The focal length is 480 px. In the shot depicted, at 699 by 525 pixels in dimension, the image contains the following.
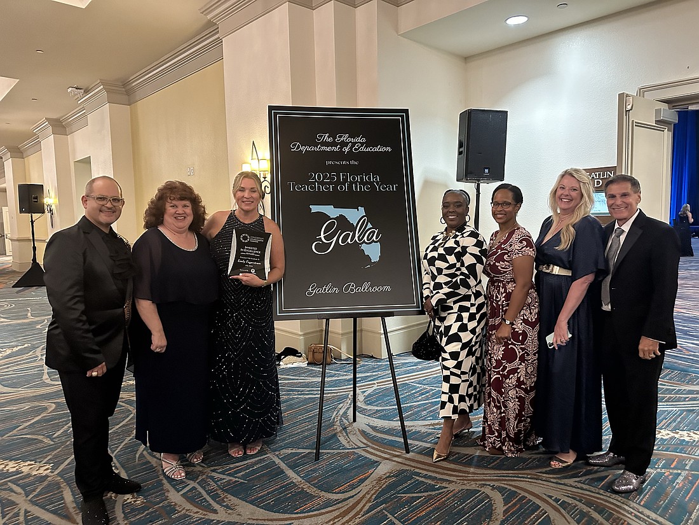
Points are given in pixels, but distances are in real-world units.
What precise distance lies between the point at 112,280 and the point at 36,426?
6.46 feet

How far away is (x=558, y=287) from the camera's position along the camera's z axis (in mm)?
2658

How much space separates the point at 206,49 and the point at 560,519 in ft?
21.5

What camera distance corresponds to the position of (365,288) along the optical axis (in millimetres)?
2814

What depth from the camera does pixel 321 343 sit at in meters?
4.86

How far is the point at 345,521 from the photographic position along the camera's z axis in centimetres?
227

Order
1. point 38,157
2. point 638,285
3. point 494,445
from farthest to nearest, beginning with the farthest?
point 38,157 > point 494,445 > point 638,285

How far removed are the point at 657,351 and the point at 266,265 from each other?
2.06 metres

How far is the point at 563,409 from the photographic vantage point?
264cm

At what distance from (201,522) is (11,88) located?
9.54 meters

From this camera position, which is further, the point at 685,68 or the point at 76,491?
the point at 685,68

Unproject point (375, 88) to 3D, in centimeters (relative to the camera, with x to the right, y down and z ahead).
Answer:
(26, -168, 466)

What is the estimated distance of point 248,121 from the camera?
528cm

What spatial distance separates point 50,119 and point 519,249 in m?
11.9

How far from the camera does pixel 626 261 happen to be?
2455 millimetres

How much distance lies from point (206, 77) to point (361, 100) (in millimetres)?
2894

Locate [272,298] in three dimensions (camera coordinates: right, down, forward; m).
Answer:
(-0.46, 0.21, 2.86)

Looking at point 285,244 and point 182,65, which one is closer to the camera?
point 285,244

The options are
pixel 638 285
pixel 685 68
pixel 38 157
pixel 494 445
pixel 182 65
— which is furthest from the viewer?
pixel 38 157

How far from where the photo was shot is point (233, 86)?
17.8ft

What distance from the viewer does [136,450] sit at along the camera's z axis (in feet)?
9.98

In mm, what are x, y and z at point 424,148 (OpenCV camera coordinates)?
(805, -1216, 5133)

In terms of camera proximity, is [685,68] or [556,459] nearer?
[556,459]
